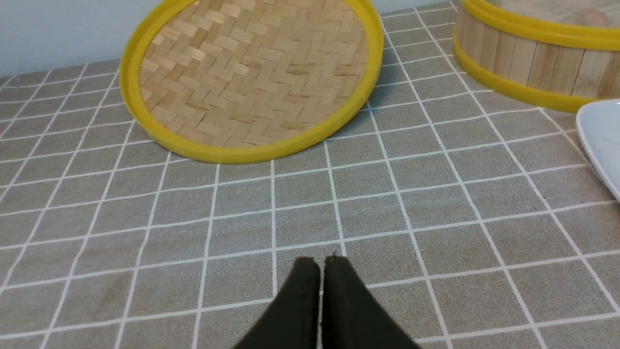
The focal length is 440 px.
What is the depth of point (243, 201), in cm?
34.1
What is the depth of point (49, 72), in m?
0.566
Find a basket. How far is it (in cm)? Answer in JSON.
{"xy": [533, 58], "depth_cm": 36.8}
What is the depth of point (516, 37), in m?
0.369
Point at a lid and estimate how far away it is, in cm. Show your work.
Location: (252, 77)
Opposite edges: (119, 81), (376, 81)
Span in the image = 376 - 119 = 257 px
Physical span ~ 25.3 cm
Depth = focal length * physical span / span in the image = 440 * 25.3 / 257 = 43.3 cm
